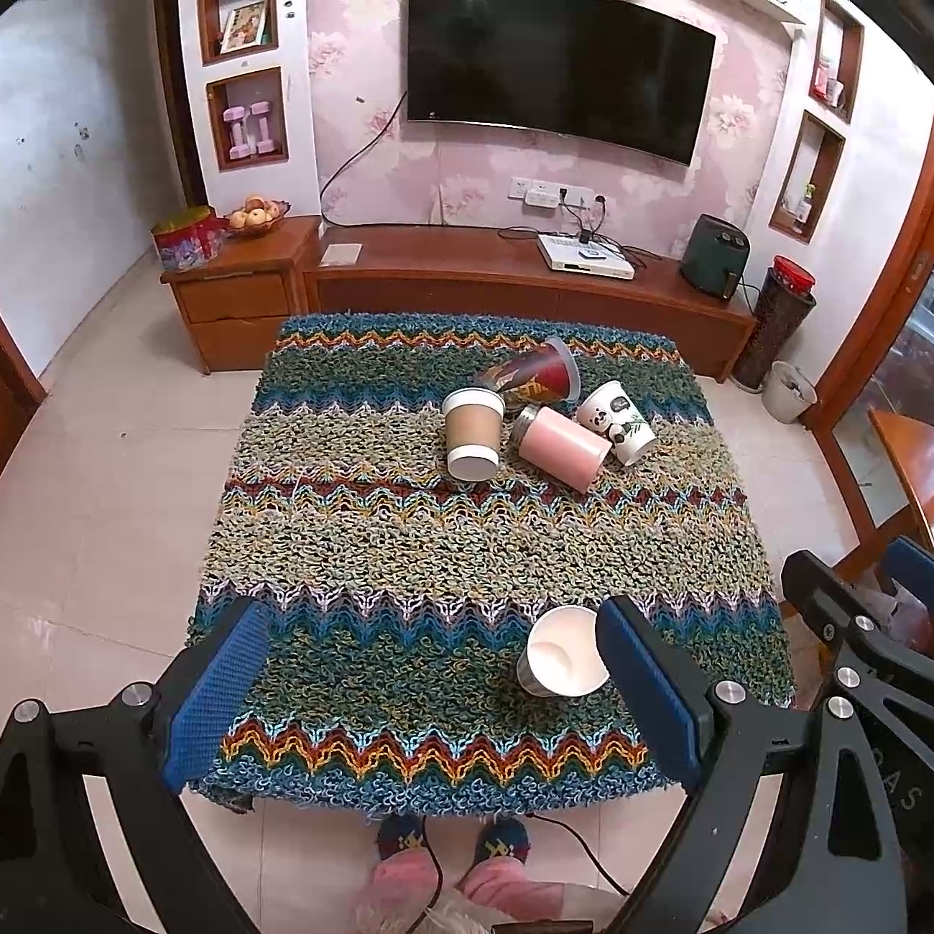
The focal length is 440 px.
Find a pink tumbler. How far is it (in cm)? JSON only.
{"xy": [560, 447], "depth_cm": 45.2}
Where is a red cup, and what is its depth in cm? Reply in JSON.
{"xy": [532, 377], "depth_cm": 50.2}
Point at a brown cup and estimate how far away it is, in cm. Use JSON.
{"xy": [472, 442], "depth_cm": 44.7}
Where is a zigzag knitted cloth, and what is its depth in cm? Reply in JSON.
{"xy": [413, 547], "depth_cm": 44.2}
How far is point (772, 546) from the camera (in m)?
1.160
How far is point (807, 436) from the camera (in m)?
1.461
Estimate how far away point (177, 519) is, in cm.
118.6
